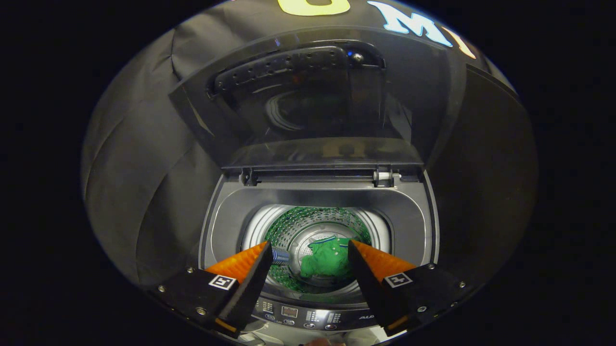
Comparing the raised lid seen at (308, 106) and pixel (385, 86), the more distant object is the raised lid seen at (308, 106).
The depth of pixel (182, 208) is 0.489 meters.
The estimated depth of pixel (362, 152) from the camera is 0.198 meters.
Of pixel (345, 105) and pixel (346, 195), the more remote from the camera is pixel (346, 195).
